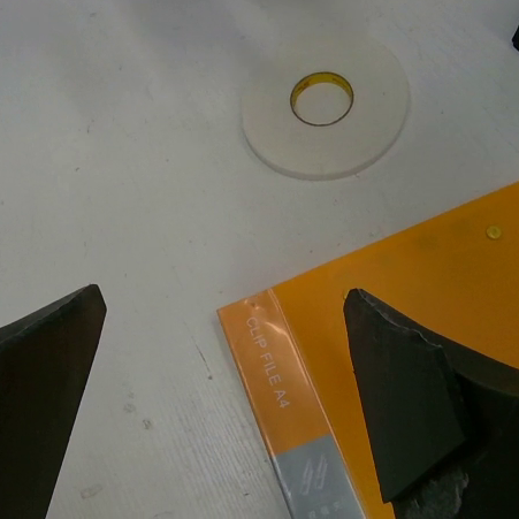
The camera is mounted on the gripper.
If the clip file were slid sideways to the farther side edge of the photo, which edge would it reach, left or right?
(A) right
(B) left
(B) left
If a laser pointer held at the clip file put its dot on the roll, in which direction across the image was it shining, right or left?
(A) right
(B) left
(B) left
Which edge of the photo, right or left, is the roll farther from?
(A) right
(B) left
(B) left
